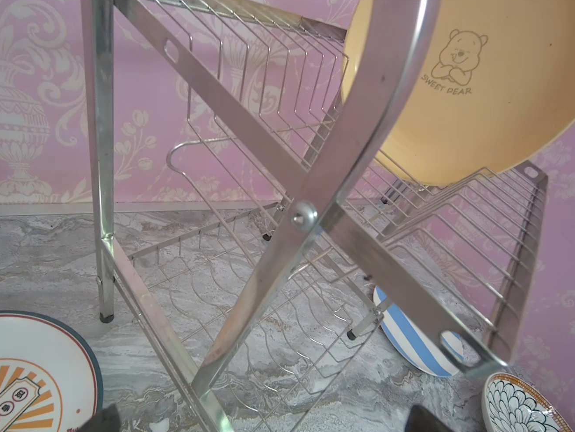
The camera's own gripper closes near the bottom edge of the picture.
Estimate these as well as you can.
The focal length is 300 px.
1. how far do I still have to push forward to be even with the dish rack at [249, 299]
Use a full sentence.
In the gripper's forward direction, the gap from the tips to the dish rack at [249, 299] measures 4.8 cm.
